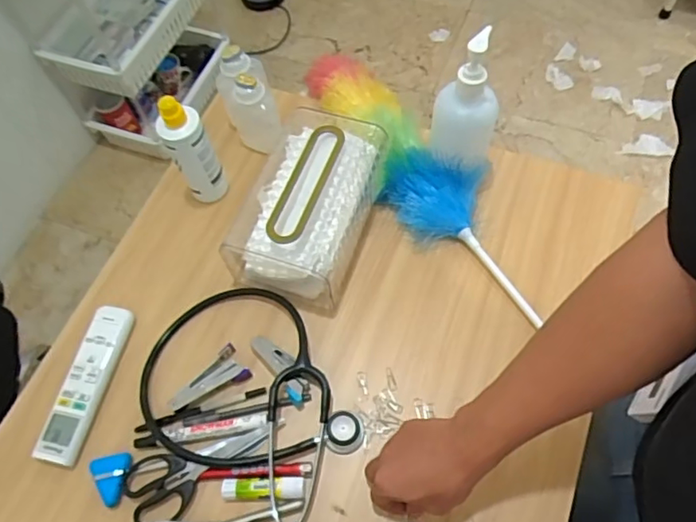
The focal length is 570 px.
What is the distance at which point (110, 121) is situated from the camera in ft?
5.337

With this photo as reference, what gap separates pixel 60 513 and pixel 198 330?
0.755 ft

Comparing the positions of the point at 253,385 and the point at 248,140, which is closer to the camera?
the point at 253,385

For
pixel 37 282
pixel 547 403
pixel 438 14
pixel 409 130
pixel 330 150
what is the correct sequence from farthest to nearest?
pixel 438 14
pixel 37 282
pixel 409 130
pixel 330 150
pixel 547 403

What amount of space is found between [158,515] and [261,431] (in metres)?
0.130

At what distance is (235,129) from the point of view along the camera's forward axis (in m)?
0.799

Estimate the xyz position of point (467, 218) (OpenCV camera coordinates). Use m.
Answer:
(0.145, -0.052, 0.689)

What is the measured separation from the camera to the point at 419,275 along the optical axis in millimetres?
678

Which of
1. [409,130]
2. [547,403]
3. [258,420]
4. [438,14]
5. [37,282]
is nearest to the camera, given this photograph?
[547,403]

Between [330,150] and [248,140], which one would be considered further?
[248,140]

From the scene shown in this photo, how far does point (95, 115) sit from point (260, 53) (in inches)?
22.04

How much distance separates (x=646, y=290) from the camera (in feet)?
1.175

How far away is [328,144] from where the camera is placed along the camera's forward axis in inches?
26.60

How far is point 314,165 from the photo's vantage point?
670 millimetres

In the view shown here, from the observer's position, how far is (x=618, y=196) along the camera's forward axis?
2.342ft

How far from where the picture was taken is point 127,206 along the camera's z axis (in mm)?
1660

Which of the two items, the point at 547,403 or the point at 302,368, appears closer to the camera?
the point at 547,403

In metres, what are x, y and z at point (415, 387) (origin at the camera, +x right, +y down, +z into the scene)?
(0.074, 0.139, 0.623)

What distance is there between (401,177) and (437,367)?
0.233 metres

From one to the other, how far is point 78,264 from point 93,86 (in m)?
0.478

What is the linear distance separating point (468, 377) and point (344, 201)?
0.243m

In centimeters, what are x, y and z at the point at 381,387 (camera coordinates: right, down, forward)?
(3.7, 13.9, 62.5)

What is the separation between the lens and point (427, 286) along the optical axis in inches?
26.46
